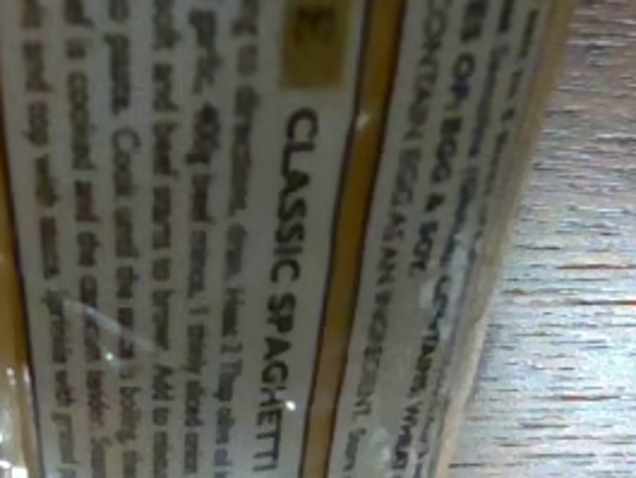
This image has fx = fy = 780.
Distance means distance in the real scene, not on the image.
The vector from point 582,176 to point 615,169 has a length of 4 mm.
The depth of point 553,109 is 86 mm.
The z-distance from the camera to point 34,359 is 68 mm.
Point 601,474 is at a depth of 117 mm.
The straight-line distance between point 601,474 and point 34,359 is 86 mm.
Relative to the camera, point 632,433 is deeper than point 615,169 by 22 mm.
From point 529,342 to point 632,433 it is 25 mm.
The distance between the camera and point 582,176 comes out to 91 mm.
